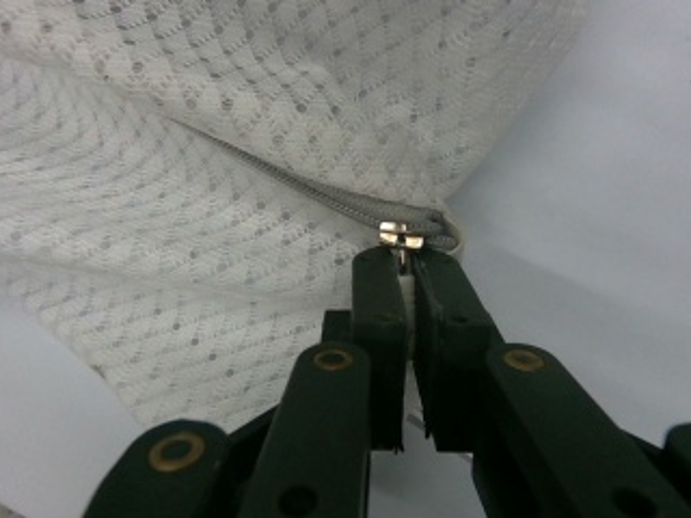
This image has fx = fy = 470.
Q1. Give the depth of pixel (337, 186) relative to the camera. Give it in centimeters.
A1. ~10.5 cm

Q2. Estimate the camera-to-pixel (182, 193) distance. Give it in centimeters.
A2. ~11.4 cm

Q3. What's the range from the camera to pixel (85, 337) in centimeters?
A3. ~11.6 cm

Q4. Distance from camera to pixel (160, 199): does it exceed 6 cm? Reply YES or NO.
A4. YES

